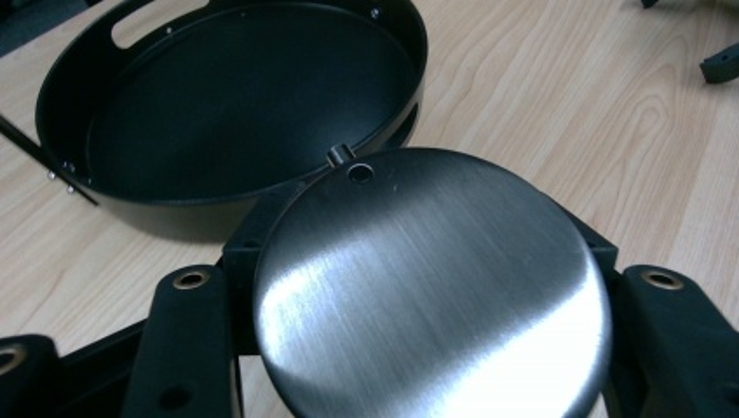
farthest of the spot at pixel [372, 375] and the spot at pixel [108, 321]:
the spot at pixel [108, 321]
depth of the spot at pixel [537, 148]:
23.8 centimeters
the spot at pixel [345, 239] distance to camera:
7.5 centimeters
